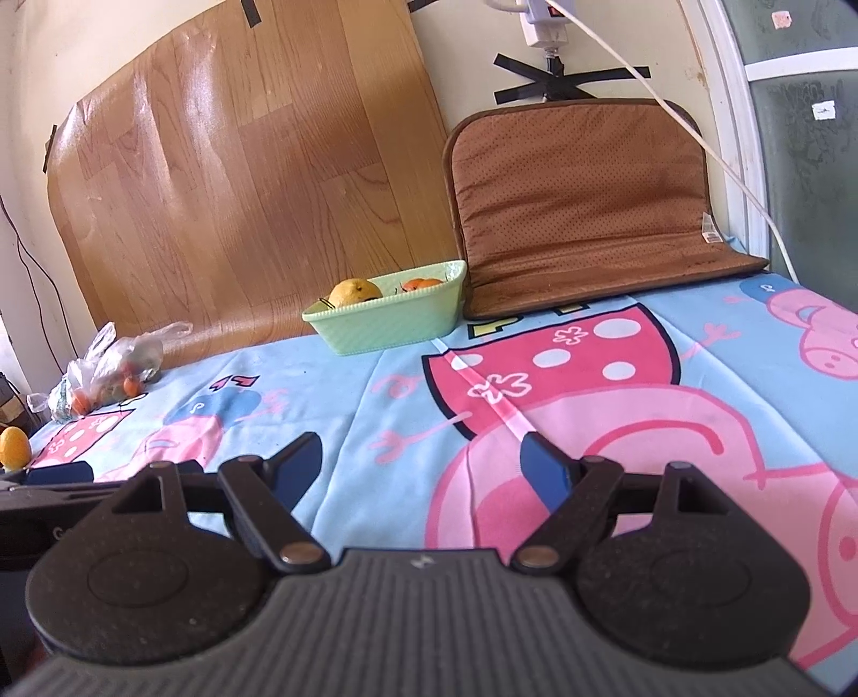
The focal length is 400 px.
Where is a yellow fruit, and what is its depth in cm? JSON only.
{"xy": [353, 291], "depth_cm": 43.4}
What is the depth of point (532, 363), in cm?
28.6
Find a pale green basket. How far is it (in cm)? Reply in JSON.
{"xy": [400, 318], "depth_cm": 38.2}
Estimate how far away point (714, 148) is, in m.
0.414
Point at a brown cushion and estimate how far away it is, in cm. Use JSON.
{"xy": [585, 199], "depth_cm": 46.0}
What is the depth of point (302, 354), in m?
0.451
